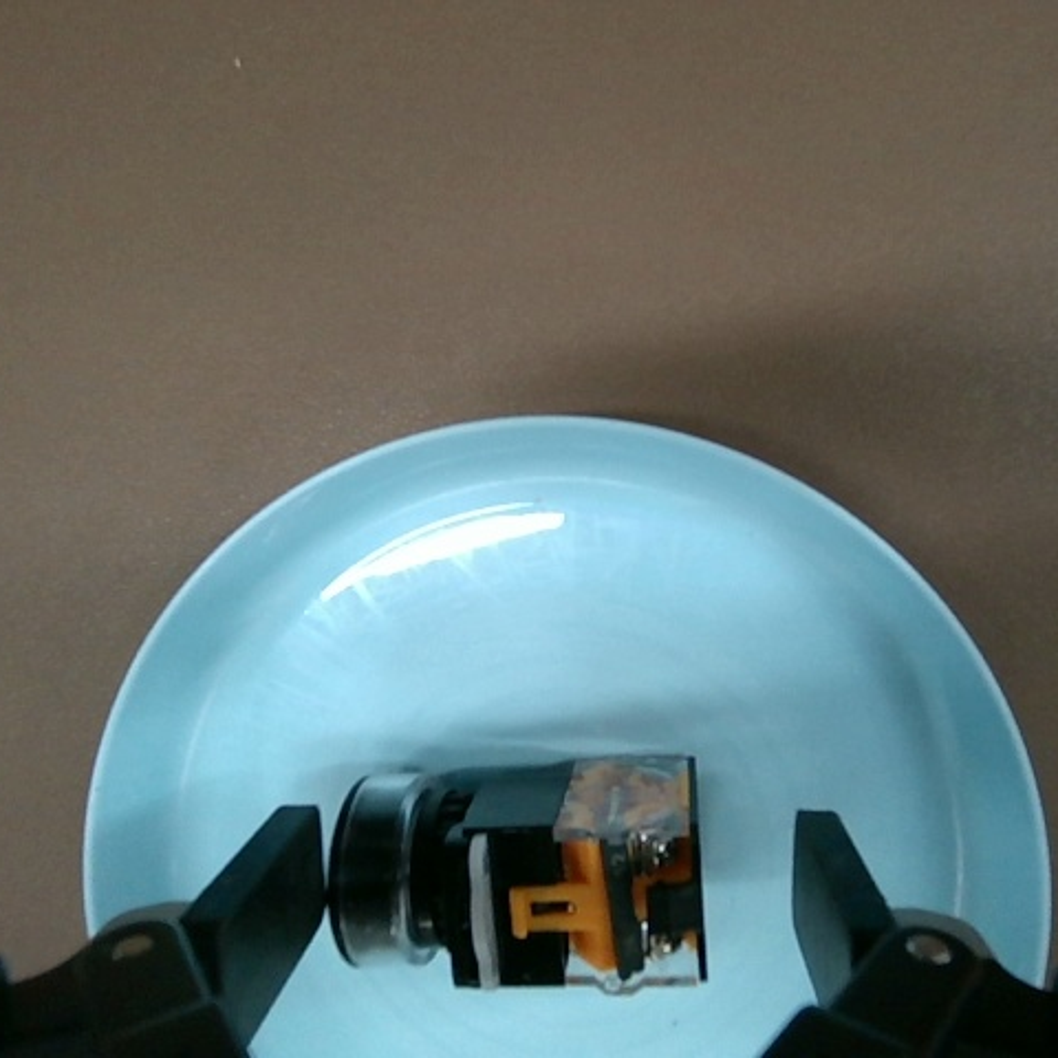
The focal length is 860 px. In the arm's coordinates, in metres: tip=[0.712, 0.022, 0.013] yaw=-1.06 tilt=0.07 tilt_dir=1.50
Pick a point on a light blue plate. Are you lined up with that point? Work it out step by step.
Light blue plate: pixel (512, 589)
Going straight down, the gripper lands at: (557, 861)
Offset right in the picture ≈ -0.007 m
Offset up in the picture ≈ 0.052 m
Picture right, in the arm's axes = (cos(yaw), sin(yaw)) = (cos(-1.06), sin(-1.06)) = (0.489, -0.872)
Picture up, in the arm's axes = (-sin(yaw), cos(yaw)) = (0.872, 0.489)
Move = offset right × picture right + offset up × picture up = -0.007 × (0.489, -0.872) + 0.052 × (0.872, 0.489) = (0.042, 0.032) m
New position = tip + move = (0.712, 0.022) + (0.042, 0.032) = (0.754, 0.054) m
Length of the move = √(0.042² + 0.032²) = 0.053 m
Lined up (within 0.02 m)? 0.053 ≥ 0.02, so no
